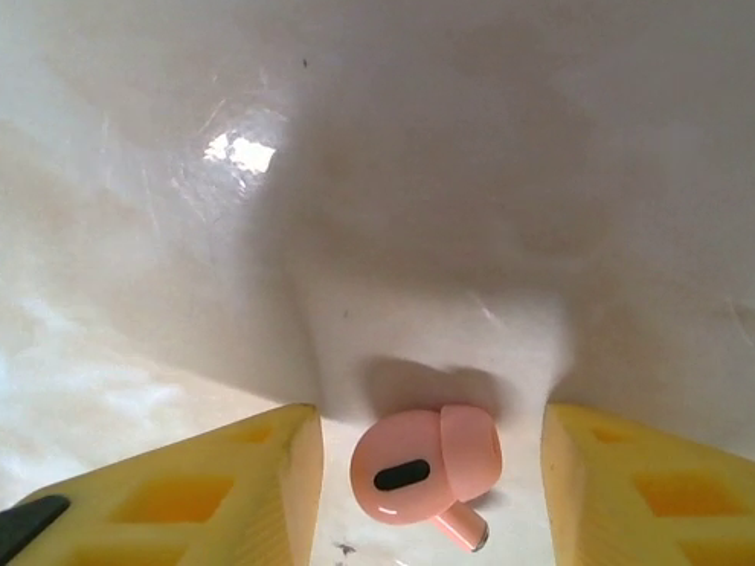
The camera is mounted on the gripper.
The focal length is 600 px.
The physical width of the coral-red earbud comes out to 21 millimetres.
